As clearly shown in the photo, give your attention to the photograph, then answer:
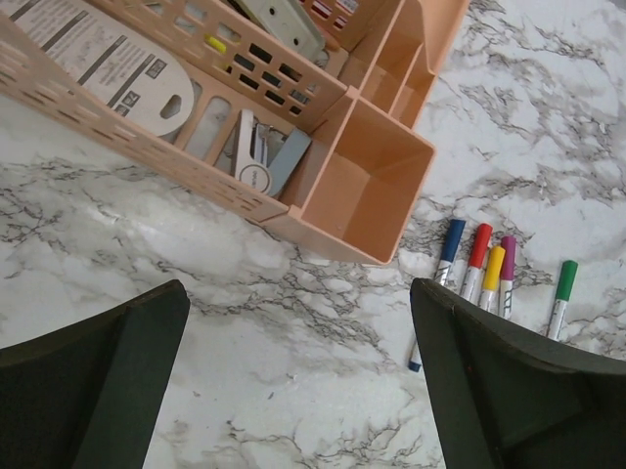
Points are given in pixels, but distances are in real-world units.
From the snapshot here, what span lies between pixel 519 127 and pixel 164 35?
13.00 inches

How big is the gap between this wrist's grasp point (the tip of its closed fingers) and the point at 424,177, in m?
0.128

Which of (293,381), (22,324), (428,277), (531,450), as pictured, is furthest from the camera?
(428,277)

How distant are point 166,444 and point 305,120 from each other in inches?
9.95

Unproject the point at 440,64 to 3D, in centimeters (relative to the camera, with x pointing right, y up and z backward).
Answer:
(9.8, 13.8, -30.0)

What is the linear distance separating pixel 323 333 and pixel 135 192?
0.576 feet

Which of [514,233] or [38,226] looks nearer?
[38,226]

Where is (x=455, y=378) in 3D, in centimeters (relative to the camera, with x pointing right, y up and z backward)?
(3.8, -3.8, -10.4)

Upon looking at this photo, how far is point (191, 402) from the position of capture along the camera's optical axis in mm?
275

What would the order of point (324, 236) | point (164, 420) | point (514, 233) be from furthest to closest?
point (514, 233) > point (164, 420) > point (324, 236)

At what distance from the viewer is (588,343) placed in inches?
15.93

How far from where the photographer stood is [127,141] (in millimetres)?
221

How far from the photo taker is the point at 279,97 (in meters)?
0.271

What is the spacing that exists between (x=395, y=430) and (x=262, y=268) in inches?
7.21

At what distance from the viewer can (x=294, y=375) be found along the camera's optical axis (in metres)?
0.300

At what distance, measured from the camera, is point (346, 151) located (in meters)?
0.302

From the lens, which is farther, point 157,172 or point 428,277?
point 428,277

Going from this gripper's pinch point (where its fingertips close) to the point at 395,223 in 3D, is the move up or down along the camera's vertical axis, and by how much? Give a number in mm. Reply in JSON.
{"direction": "up", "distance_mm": 29}

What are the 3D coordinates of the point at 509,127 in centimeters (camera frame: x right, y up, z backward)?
(19.0, 11.1, -37.5)

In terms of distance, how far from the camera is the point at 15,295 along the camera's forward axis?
0.242m

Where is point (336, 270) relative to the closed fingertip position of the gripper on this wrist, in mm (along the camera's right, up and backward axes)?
(24, -6, -164)

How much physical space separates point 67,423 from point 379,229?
0.211m

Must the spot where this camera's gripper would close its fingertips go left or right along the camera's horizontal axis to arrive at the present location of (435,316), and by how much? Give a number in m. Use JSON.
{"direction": "right", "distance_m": 0.044}

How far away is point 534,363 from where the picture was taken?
0.225ft

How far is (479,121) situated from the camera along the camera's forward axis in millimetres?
363

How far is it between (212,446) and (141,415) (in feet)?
0.657
